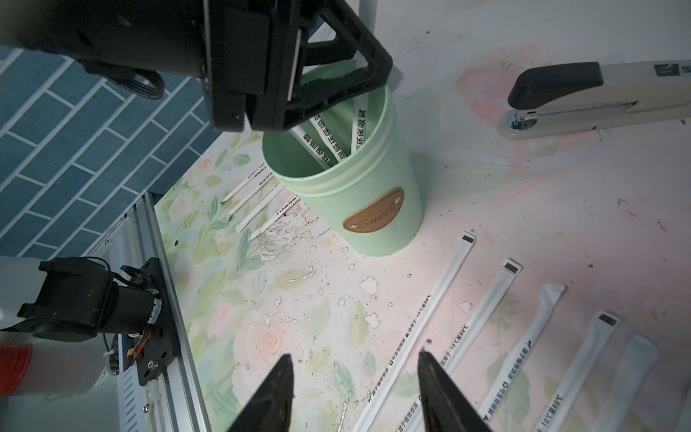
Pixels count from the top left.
For the fingers to line up with the brown oval label, the hand should shift 20 millimetres right.
Along where the gripper points, the separation between its tips and the mint-green storage cup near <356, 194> is 113 millimetres.
For the tool tip to get to the stapler near <574, 96>, move it 206 millimetres right, 87 millimetres up and 189 millimetres forward.
Seen from the wrist camera, the mint-green storage cup is offset from the fingertips by 4 millimetres right.
